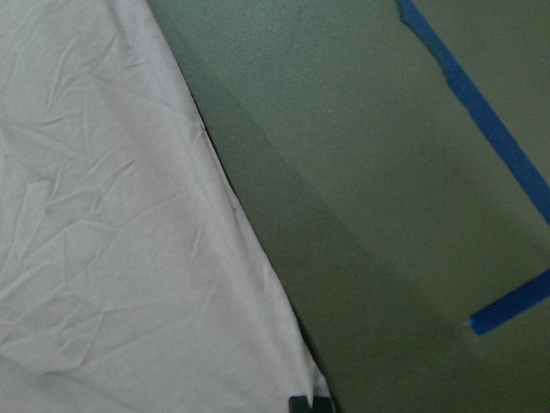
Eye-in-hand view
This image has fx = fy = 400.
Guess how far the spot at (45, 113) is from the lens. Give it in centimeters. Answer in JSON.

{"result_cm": 22.5}

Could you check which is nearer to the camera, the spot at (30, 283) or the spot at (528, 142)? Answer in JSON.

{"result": "spot at (528, 142)"}

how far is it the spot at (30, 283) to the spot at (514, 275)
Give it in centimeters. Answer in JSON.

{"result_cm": 24.6}

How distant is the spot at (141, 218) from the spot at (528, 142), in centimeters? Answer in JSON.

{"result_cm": 19.5}

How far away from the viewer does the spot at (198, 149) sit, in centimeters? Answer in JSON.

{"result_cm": 20.9}

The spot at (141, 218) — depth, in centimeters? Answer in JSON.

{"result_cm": 21.0}

